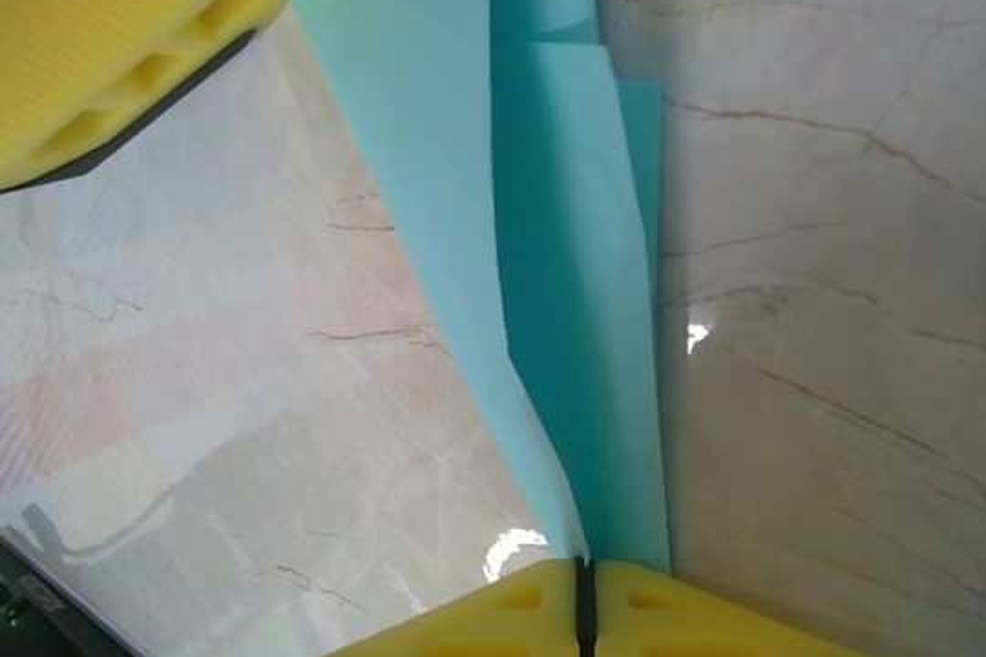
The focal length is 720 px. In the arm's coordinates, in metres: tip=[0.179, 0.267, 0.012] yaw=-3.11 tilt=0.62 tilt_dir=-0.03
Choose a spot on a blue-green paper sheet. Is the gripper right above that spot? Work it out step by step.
Blue-green paper sheet: at (448, 4)
Going straight down, the gripper lands at: (608, 575)
Gap right in the image ≈ -0.018 m
Gap up in the image ≈ 0.071 m
Image right, in the arm's axes = (cos(yaw), sin(yaw)) = (cos(-3.11), sin(-3.11)) = (-1.000, -0.032)
Image up, in the arm's axes = (-sin(yaw), cos(yaw)) = (0.032, -1.000)
Move = gap right · image right + gap up · image up = -0.018 · (-1.000, -0.032) + 0.071 · (0.032, -1.000) = (0.020, -0.070) m
New position = tip + move = (0.179, 0.267) + (0.020, -0.070) = (0.199, 0.197) m
Length of the move = √(0.020² + (-0.070)²) = 0.073 m
Lined up (within 0.02 m)? 0.073 ≥ 0.02, so no
